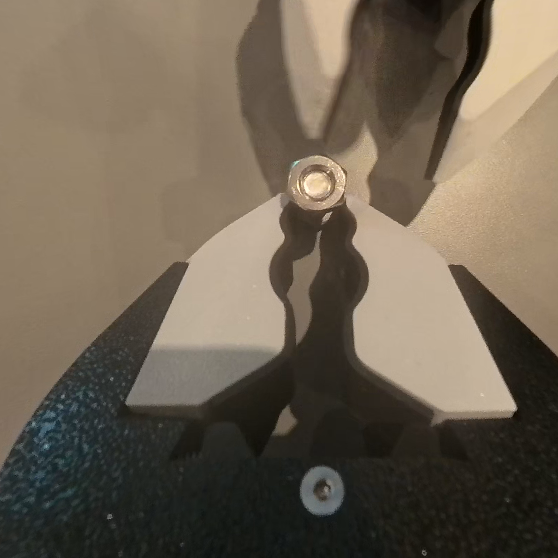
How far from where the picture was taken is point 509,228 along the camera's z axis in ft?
0.445

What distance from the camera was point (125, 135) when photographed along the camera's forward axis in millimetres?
155

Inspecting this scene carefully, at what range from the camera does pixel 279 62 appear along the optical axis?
0.484 feet

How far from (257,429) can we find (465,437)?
9.2 centimetres

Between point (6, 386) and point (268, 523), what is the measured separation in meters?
0.144

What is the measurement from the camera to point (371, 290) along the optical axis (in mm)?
86

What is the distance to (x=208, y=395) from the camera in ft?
0.230

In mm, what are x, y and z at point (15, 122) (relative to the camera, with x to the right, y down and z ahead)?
(-106, -66, 160)

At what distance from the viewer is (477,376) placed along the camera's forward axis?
2.69 inches

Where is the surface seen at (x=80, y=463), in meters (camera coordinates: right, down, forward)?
(-0.028, 0.026, 0.064)

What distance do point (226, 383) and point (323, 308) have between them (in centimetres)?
7.8

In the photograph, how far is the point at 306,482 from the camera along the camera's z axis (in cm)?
5.5

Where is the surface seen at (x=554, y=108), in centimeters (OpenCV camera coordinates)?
(11.2, -6.9, 13.3)

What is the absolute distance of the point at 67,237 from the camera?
0.156 meters

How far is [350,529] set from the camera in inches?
1.98
